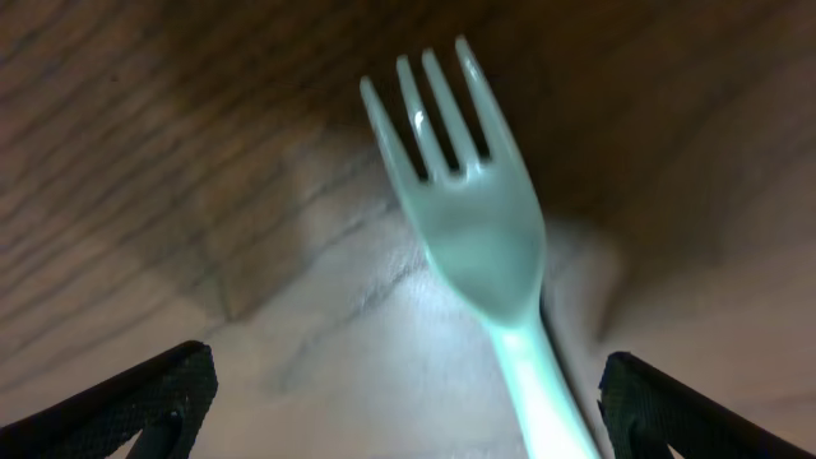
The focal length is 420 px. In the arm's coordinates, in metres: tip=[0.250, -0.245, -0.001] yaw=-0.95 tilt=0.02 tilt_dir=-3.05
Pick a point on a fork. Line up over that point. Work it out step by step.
Fork: pixel (472, 209)
Where the gripper would land: (404, 345)
Error right in the image ≈ 0.014 m
Error up in the image ≈ 0.040 m
Image right, in the arm's axes = (cos(yaw), sin(yaw)) = (cos(-0.95), sin(-0.95)) = (0.582, -0.813)
Image up, in the arm's axes = (-sin(yaw), cos(yaw)) = (0.813, 0.582)
Move = error right × image right + error up × image up = 0.014 × (0.582, -0.813) + 0.040 × (0.813, 0.582) = (0.041, 0.012) m
New position = tip + move = (0.250, -0.245) + (0.041, 0.012) = (0.291, -0.233) m
Length of the move = √(0.041² + 0.012²) = 0.043 m
Lined up before the move (within 0.02 m)? 0.043 ≥ 0.02, so no
